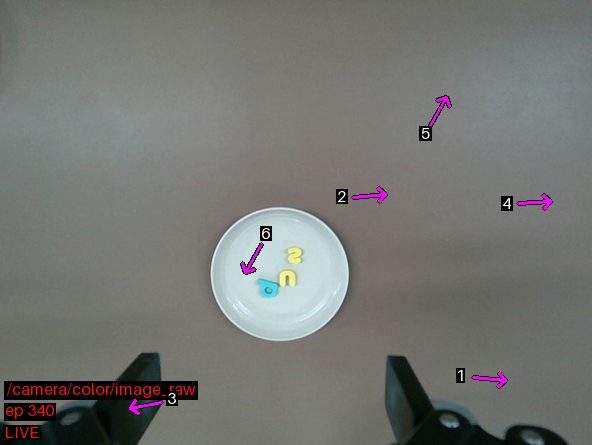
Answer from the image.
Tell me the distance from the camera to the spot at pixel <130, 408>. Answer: I'd say 12.3 cm.
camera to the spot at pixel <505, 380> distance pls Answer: 59.6 cm.
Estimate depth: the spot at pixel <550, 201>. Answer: The spot at pixel <550, 201> sits about 55.5 cm away.
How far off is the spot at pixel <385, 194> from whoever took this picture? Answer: Maybe 55.8 cm.
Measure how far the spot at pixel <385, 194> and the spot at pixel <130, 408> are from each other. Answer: Roughly 48.3 cm in a straight line.
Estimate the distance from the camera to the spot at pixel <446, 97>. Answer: Looks like 53.7 cm.
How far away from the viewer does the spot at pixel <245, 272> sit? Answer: Estimated at 57.1 cm.
